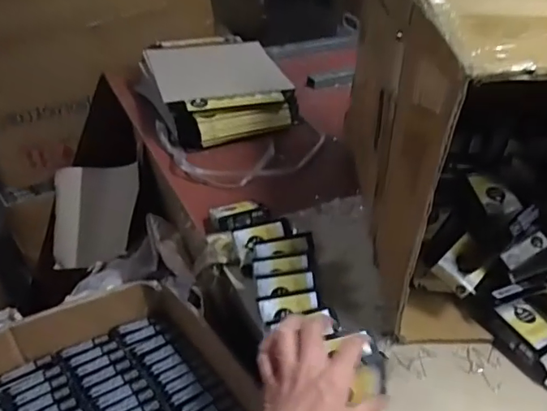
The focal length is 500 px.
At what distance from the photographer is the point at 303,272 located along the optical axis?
0.56 meters

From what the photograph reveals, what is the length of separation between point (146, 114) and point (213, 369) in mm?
555

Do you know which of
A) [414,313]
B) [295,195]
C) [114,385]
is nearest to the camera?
[414,313]

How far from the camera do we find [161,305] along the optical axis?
2.233 feet

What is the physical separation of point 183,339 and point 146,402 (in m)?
0.10

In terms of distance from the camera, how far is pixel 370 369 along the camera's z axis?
0.44 meters

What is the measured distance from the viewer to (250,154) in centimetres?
86.2

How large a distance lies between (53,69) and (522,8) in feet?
3.82

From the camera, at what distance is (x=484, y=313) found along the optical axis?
1.812 feet

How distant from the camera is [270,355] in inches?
17.05

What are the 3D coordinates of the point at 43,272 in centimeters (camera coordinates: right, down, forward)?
(-59.8, 17.9, 131.1)

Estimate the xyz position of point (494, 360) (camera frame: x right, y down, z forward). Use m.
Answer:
(0.235, 0.165, 0.510)

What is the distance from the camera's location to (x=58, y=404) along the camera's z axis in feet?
1.96

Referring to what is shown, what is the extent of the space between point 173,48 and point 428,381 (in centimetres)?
87.6

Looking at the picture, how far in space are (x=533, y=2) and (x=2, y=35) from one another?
1.15 m

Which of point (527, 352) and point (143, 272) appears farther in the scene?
point (143, 272)

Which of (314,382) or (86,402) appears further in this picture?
(86,402)

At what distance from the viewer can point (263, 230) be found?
62.0 centimetres

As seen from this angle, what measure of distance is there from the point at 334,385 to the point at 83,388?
1.238ft

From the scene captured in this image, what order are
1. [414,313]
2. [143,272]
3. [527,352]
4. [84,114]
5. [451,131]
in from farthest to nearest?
[84,114]
[143,272]
[414,313]
[527,352]
[451,131]

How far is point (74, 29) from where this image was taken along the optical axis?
1.30 meters

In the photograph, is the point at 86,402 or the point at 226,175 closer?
the point at 86,402

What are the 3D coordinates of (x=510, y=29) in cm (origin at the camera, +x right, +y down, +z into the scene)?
(19.1, -13.9, 40.7)
